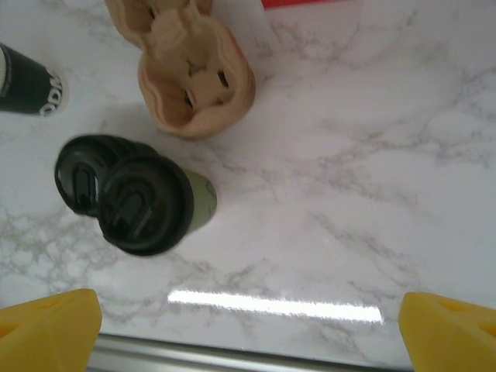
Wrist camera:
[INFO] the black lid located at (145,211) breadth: 8.0 centimetres
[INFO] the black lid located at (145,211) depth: 24.3 centimetres
